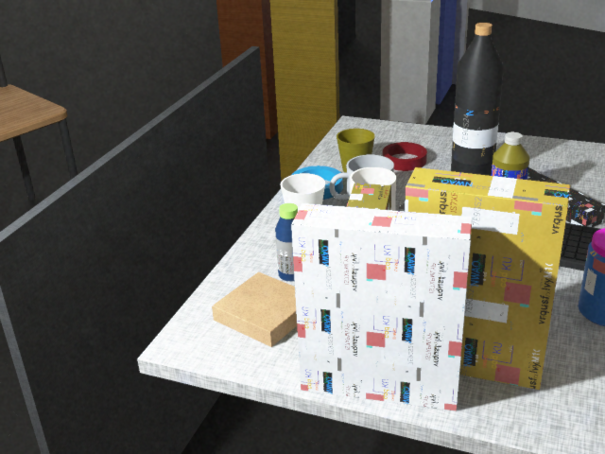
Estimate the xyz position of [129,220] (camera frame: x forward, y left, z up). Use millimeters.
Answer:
(1455, 329, 12)

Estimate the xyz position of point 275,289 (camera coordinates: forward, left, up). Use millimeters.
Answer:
(1216, 43, -100)

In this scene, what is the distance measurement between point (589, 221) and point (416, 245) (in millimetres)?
619

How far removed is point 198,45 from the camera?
4595 millimetres

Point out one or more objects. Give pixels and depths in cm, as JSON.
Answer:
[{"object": "box", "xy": [502, 266], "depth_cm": 96.2}]

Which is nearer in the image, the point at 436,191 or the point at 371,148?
the point at 436,191

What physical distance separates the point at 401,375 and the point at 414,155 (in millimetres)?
776

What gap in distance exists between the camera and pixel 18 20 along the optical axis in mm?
5269

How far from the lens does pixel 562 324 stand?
1157 mm

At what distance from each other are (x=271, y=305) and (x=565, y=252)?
51.3 cm

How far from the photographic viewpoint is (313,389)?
1.051 metres

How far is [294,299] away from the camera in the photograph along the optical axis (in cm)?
119.2

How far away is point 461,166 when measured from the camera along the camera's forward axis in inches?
61.30

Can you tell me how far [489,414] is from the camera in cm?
100.4

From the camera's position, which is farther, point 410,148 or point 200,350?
point 410,148

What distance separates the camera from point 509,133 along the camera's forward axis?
1.425 metres

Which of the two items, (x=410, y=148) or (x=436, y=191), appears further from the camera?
(x=410, y=148)

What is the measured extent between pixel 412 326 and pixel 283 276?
37.3 cm
